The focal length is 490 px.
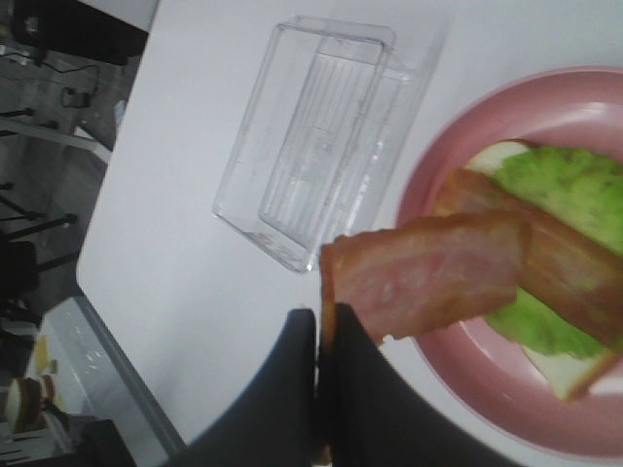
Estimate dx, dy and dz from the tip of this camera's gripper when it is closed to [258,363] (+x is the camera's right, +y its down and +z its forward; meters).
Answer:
(-0.050, 0.105, 0.331)

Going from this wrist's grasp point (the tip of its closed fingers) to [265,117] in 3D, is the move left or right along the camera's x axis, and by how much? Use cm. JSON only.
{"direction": "left", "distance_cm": 4.6}

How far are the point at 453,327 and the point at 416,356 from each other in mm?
40

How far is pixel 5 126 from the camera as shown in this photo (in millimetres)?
2598

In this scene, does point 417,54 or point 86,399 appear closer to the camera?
point 417,54

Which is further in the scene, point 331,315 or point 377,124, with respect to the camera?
point 377,124

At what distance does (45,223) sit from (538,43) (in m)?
3.07

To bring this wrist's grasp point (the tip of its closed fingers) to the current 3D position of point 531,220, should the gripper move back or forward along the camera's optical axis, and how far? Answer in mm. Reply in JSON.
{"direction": "forward", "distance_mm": 153}

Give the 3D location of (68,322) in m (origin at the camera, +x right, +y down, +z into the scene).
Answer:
(-0.658, 0.288, 1.328)

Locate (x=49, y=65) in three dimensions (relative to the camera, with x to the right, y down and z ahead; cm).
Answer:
(-180.8, -103.5, 338.4)

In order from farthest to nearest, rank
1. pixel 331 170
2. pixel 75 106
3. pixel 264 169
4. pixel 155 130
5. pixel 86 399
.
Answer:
pixel 75 106 → pixel 86 399 → pixel 155 130 → pixel 264 169 → pixel 331 170

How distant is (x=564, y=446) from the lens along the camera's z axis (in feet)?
0.83

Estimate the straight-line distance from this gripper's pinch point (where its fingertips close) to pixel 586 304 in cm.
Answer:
19.1

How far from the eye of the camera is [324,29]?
0.40 meters

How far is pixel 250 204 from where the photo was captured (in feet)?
1.58

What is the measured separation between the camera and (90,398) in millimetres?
1181

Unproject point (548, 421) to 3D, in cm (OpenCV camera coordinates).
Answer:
(12.9, 11.2, 26.9)

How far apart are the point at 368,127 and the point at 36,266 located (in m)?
2.15

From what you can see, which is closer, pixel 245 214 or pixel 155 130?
pixel 245 214

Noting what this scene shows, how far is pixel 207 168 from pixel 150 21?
309mm

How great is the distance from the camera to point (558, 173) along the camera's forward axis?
27.3cm

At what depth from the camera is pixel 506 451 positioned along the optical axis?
29.4 cm

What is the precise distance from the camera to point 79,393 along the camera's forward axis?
4.021ft

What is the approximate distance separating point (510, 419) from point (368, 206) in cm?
17.9

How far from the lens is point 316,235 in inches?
16.52

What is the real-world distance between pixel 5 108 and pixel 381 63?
4.29 meters

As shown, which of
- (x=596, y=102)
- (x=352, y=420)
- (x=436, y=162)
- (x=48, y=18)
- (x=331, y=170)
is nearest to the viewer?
(x=352, y=420)
